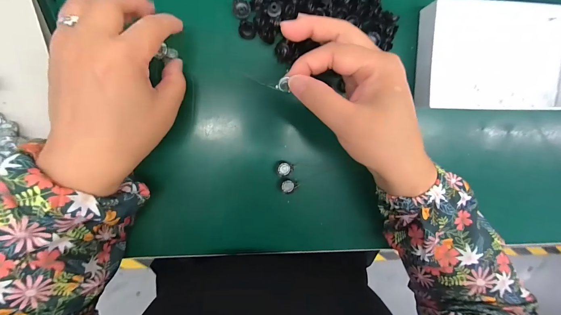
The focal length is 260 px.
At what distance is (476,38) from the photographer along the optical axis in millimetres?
363

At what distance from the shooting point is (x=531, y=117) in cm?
30.6

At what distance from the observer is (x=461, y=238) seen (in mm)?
218

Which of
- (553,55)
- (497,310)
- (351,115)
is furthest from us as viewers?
(553,55)

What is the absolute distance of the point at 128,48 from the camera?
0.532 ft

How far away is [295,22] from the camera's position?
0.192 m

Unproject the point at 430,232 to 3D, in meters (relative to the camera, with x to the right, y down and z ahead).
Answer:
(0.114, 0.057, 0.198)

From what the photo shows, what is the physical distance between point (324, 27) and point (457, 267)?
9.02 inches

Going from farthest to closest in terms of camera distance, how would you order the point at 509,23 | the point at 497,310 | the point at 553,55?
the point at 509,23 → the point at 553,55 → the point at 497,310

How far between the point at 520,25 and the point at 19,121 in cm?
54.2

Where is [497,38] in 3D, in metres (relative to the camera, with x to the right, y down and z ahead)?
(0.284, -0.156, 0.343)

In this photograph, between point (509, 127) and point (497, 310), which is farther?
point (509, 127)

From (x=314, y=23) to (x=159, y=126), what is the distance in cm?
13.7

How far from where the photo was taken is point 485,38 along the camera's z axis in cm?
35.3

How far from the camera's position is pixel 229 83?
27.1 cm

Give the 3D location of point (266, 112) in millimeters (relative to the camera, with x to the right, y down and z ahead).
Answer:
(-15, -50, 289)

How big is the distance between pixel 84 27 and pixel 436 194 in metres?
0.266

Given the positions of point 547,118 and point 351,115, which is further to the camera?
point 547,118

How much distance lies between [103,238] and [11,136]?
0.116 metres

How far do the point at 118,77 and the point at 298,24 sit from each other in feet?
0.417

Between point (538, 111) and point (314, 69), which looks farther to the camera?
point (538, 111)

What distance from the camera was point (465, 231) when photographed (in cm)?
21.7

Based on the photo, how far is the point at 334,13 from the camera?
0.813 ft
